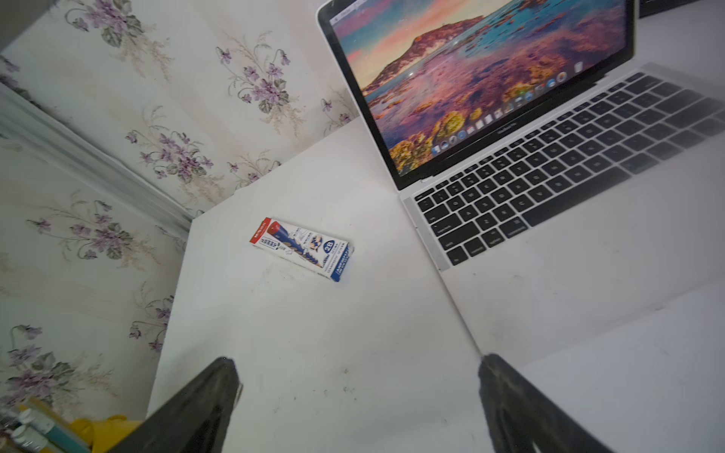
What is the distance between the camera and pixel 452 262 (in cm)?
26.1

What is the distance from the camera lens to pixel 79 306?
1.218ft

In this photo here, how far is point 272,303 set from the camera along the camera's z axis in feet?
1.135

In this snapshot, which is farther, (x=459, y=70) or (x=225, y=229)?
(x=225, y=229)

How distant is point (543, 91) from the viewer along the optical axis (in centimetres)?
29.9

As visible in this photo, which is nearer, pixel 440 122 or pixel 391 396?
pixel 391 396

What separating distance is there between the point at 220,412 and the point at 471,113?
33.7 cm

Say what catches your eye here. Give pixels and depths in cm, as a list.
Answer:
- pencil box (302, 248): 35.2 cm
- table (314, 333): 29.5 cm
- laptop (588, 274): 20.9 cm

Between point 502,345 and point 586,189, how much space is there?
161mm

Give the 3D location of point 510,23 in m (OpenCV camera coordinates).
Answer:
(0.159, -0.194, 0.265)

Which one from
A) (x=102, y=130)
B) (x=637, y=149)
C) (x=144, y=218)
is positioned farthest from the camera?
(x=144, y=218)

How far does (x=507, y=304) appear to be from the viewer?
0.223 m

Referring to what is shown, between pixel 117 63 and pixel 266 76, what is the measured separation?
0.737 feet

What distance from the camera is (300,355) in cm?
28.7

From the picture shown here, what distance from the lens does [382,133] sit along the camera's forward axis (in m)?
0.303

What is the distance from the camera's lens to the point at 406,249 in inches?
11.78

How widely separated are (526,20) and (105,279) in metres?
0.671

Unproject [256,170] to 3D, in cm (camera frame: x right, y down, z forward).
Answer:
(-22.3, -10.9, 56.1)
